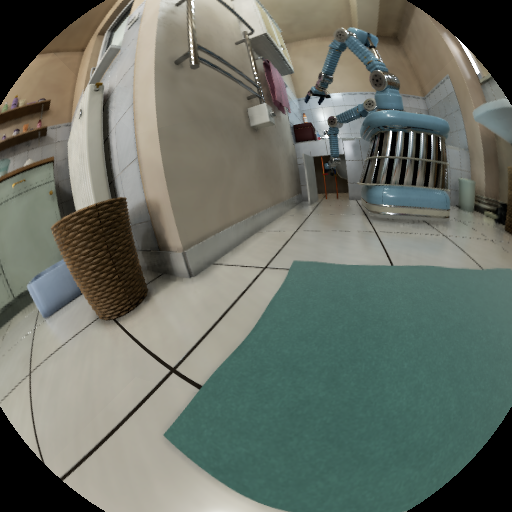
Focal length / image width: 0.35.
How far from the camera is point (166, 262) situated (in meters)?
0.50

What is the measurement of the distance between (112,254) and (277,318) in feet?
1.18

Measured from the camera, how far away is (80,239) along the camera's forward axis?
0.767ft

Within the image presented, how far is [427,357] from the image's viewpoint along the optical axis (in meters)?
0.13

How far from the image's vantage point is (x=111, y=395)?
5.56 inches

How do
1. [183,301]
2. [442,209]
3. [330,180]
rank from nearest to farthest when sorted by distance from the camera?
[183,301] → [442,209] → [330,180]

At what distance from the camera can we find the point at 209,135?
48.8 cm

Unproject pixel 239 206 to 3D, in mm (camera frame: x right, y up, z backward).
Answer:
(-64, 192, -675)

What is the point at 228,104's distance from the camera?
54.8 cm

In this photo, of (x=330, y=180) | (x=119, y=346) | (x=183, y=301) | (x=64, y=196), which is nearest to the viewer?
(x=119, y=346)

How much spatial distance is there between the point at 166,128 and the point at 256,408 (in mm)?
584

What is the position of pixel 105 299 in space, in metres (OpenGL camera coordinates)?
(-0.340, -0.098, -0.295)

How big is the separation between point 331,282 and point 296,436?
286 mm

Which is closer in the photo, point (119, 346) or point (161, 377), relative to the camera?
point (161, 377)

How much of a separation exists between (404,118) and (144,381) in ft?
3.62

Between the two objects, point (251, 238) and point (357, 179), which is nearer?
point (251, 238)

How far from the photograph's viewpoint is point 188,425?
0.12m

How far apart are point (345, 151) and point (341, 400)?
5.391ft

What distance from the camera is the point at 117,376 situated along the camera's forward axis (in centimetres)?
17.6

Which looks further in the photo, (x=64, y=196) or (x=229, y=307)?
(x=64, y=196)

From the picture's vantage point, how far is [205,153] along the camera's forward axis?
485mm

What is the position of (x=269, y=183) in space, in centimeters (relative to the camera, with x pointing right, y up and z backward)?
(7.4, 39.6, -92.1)

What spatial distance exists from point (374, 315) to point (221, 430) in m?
0.26
